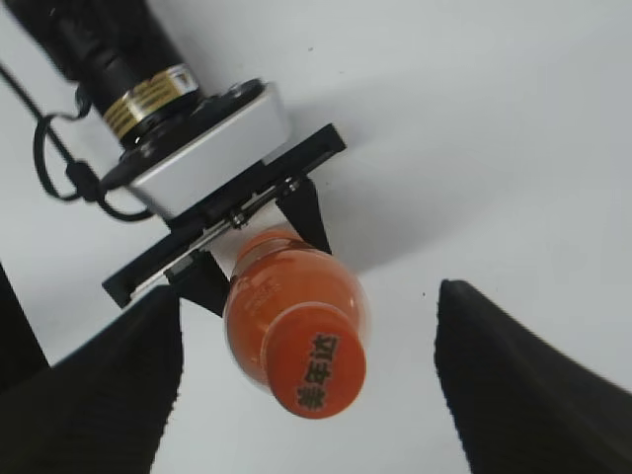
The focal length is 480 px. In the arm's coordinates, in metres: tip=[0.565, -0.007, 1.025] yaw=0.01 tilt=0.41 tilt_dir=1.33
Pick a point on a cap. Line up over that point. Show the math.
Cap: pixel (316, 360)
Going straight down, the gripper lands at: (307, 307)
Error right in the image ≈ 0.002 m
Error up in the image ≈ -0.013 m
Image right, in the arm's axes = (cos(yaw), sin(yaw)) = (cos(0.01), sin(0.01)) = (1.000, 0.010)
Image up, in the arm's axes = (-sin(yaw), cos(yaw)) = (-0.010, 1.000)
Move = error right * image right + error up * image up = 0.002 * (1.000, 0.010) + (-0.013) * (-0.010, 1.000) = (0.002, -0.013) m
New position = tip + move = (0.565, -0.007) + (0.002, -0.013) = (0.567, -0.020) m
Length of the move = sqrt(0.002^2 + (-0.013)^2) = 0.013 m
Lined up to begin with (within 0.02 m)? 0.013 < 0.02, so yes
